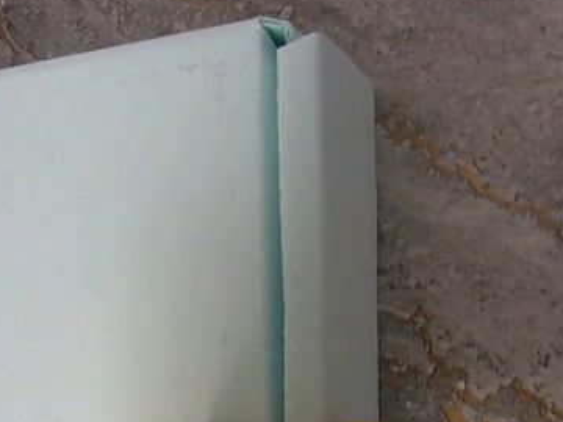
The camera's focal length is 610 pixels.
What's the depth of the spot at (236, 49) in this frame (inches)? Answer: Approximately 3.6 inches
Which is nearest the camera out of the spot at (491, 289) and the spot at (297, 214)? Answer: The spot at (297, 214)
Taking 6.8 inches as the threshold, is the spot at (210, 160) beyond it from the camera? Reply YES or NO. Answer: NO
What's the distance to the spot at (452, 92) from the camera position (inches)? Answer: Approximately 4.6 inches
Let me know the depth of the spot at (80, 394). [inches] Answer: Approximately 4.1 inches
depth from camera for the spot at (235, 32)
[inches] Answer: Approximately 3.6 inches
